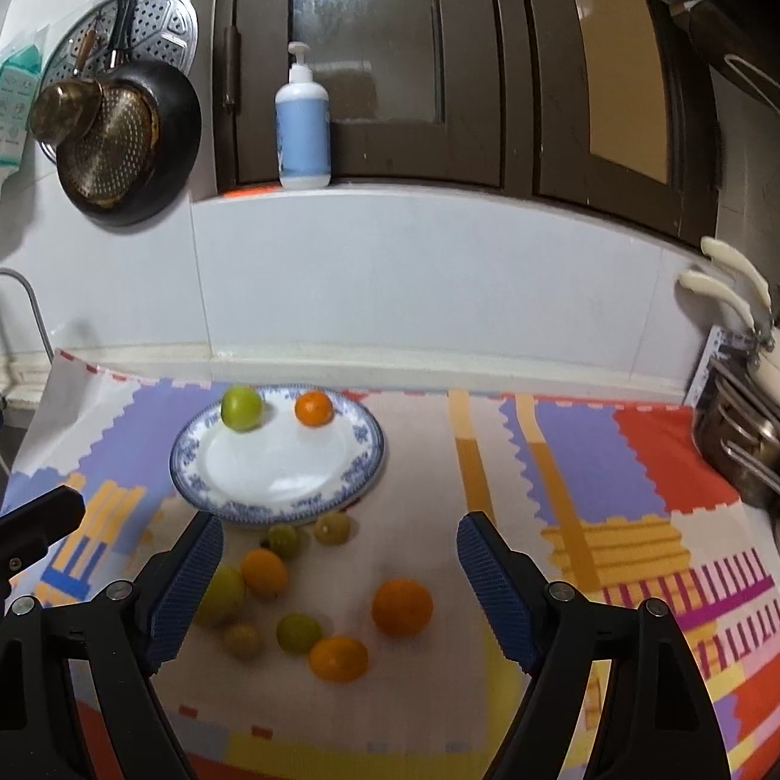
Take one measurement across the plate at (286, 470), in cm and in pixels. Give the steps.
True size ≈ 21.7 cm
Edge pixels: (169, 463), (383, 445)
Size in pixels = √((383 − 169)² + (463 − 445)²) = 215 px
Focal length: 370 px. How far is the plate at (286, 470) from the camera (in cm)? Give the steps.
Distance = focal length × true size / size in pixels = 370 × 21.7 / 215 = 37.3 cm
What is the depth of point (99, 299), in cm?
44.2
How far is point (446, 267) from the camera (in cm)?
37.4
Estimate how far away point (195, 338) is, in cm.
46.5
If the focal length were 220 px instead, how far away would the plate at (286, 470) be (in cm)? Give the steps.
Distance = focal length × true size / size in pixels = 220 × 21.7 / 215 = 22.2 cm
